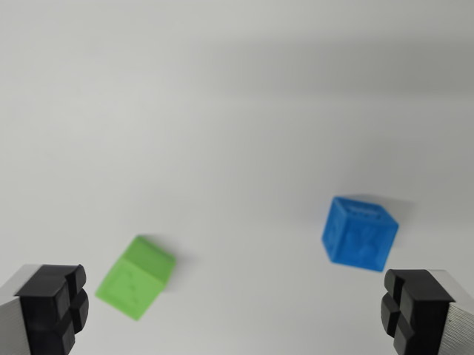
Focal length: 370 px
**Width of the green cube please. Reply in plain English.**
The width of the green cube is 5 centimeters.

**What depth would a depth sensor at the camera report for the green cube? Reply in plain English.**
Relative to the camera, the green cube sits at a depth of 39 centimeters.

